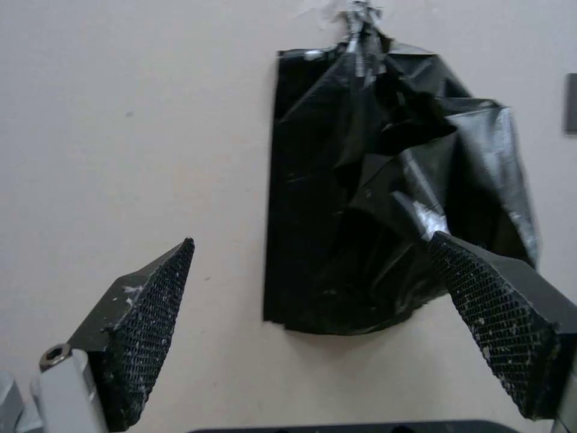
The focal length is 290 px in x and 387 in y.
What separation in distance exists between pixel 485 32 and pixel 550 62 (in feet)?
0.304

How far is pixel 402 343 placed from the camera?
55.1 centimetres

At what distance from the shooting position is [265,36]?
430 mm

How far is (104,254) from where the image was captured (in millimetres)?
437

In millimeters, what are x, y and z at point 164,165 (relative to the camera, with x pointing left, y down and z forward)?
(184, -63, 436)

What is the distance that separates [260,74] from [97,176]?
264 mm

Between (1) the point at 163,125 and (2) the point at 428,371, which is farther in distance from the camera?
(2) the point at 428,371

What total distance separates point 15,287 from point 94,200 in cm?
14.1

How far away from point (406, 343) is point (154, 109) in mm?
528

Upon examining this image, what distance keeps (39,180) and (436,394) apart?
0.735 meters

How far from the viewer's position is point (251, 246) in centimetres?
47.0

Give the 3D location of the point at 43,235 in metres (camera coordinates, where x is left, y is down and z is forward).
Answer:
(0.354, 0.015, 0.419)

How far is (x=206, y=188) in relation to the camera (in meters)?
0.450

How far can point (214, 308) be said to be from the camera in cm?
47.8

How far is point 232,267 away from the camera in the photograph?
1.551ft

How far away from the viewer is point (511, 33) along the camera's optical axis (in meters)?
0.440

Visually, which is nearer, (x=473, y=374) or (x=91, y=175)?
(x=91, y=175)

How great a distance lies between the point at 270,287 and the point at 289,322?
0.060m

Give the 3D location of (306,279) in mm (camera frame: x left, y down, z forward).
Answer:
(-29, 68, 461)

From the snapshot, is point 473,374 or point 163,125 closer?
point 163,125

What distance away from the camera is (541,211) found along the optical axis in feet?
1.457
